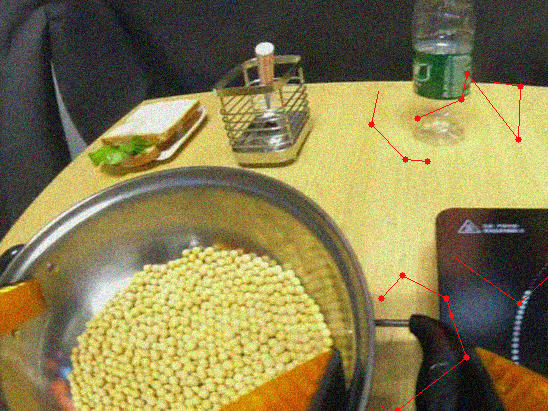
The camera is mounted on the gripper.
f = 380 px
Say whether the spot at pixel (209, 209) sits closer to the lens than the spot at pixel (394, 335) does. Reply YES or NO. NO
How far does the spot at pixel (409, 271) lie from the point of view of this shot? The depth is 26.0 cm.
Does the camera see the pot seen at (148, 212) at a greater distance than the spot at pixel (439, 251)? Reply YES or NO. YES
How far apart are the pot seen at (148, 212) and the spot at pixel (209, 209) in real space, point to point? I get 5.5 cm.
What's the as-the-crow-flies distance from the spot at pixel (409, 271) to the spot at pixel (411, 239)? roughly 3.9 cm
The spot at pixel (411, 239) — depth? That's 28.7 cm.
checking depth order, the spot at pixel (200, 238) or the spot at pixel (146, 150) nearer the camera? Closer: the spot at pixel (200, 238)
